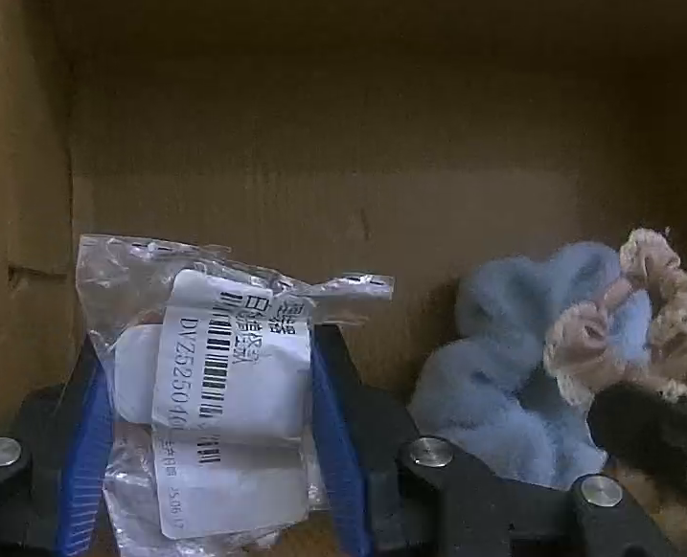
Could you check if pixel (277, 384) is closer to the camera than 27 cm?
Yep

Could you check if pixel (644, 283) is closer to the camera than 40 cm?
Yep

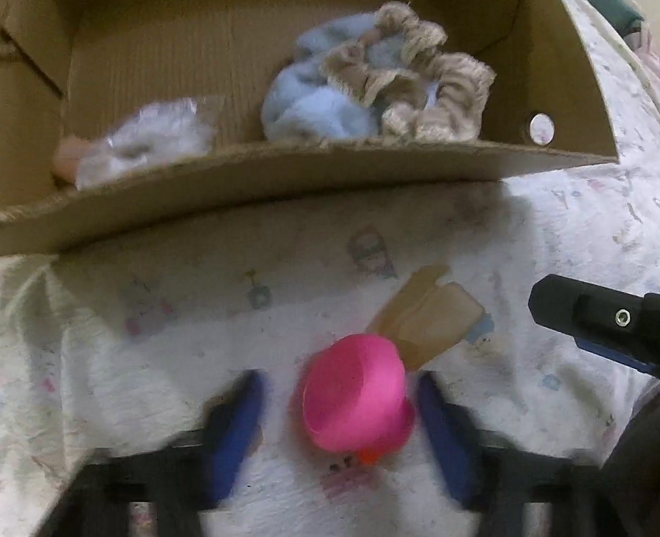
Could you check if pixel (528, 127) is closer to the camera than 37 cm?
Yep

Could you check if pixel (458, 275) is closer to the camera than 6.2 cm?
Nope

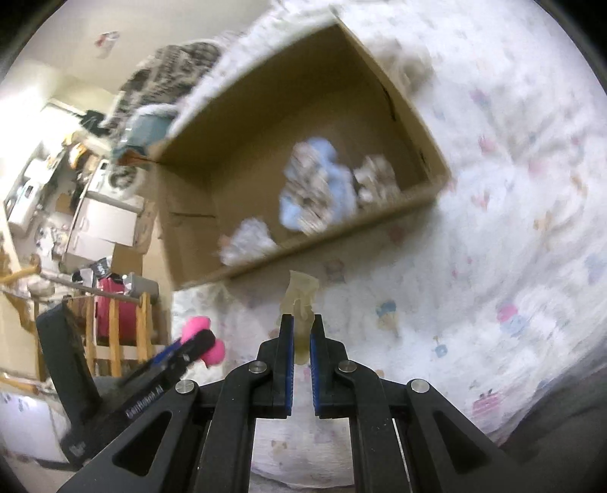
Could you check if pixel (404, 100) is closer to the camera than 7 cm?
Nope

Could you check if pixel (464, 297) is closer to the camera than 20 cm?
Yep

